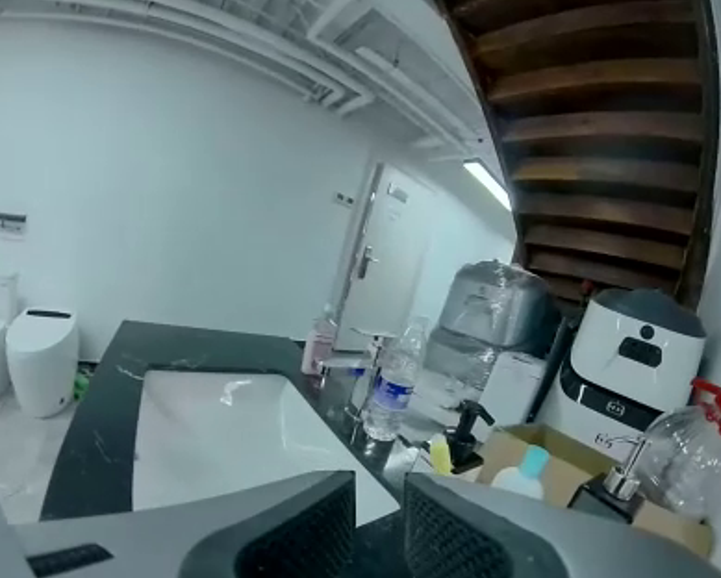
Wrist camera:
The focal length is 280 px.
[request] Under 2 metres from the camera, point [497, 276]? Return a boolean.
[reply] true
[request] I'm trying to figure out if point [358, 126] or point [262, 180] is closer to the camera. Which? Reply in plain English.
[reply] It looks like point [262, 180] is nearer.
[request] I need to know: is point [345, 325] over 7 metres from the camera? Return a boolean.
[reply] false
